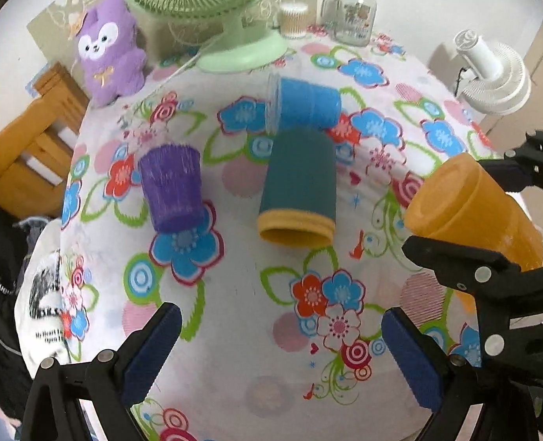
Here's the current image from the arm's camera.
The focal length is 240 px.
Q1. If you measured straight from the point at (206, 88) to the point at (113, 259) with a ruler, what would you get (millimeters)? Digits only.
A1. 290

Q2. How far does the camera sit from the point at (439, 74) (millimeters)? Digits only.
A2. 617

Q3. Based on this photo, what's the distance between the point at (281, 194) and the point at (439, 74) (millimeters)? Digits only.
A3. 922

